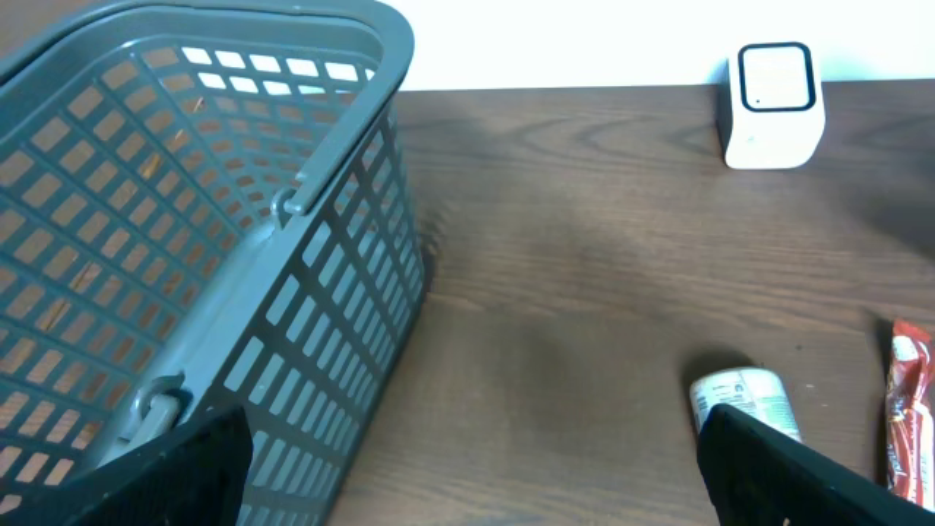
Measured against the claw, the snack wrapper lies right.
The approach-axis offset between the TCP and the snack wrapper is 193 millimetres.
